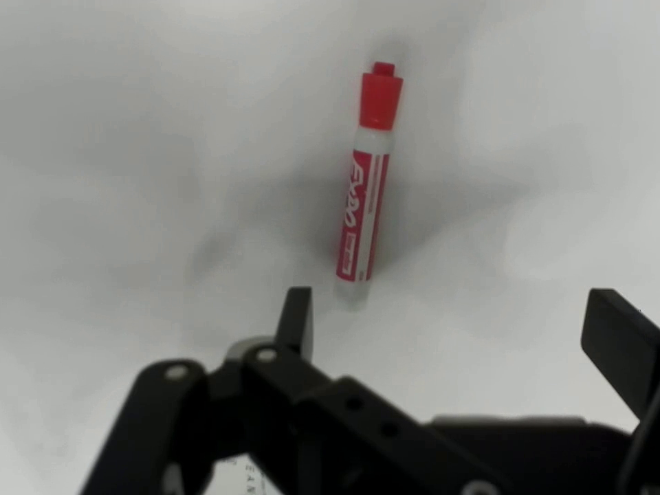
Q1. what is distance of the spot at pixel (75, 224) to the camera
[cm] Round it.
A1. 23 centimeters.

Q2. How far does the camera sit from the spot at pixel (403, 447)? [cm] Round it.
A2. 8 centimeters.

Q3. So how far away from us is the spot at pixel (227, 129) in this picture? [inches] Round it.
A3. 9 inches.

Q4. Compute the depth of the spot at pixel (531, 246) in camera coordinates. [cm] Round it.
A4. 27 centimeters.

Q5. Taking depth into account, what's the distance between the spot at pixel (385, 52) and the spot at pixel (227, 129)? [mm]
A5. 77 millimeters.

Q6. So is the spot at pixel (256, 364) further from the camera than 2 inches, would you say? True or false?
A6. True.

